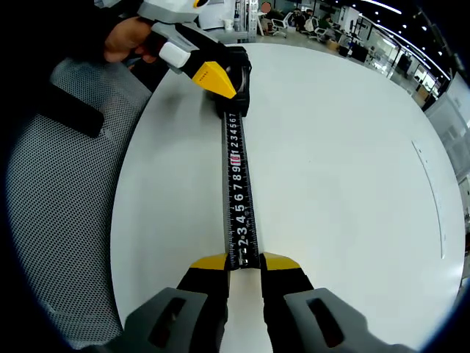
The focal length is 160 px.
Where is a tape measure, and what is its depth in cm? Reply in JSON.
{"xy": [240, 224], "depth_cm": 12.0}
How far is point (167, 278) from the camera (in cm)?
11.6
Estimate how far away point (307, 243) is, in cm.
12.8
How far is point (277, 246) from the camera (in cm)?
12.8
